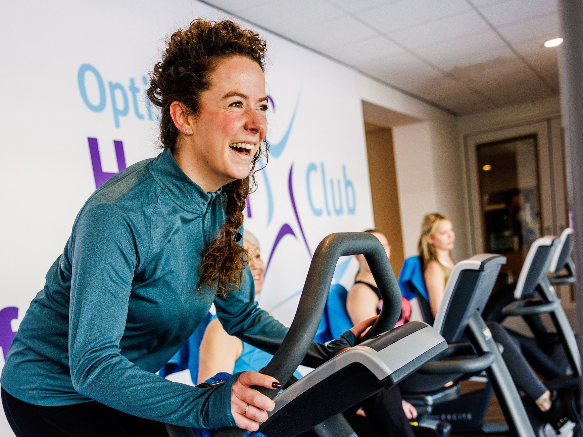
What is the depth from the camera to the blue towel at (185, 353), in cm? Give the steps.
Opposite edges: (209, 313), (193, 384)
True size across the view ≈ 32.2 cm
Size in the image = √((209 - 193)² + (384 - 313)²) = 73 px
Focal length ≈ 560 px
Depth = focal length × true size / size in the image = 560 × 32.2 / 73 = 247.0 cm
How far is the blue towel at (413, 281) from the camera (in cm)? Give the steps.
Opposite edges: (416, 255), (427, 303)
True size across the view ≈ 32.0 cm
Size in the image = √((427 - 416)² + (303 - 255)²) = 49 px
Depth = focal length × true size / size in the image = 560 × 32.0 / 49 = 365.7 cm
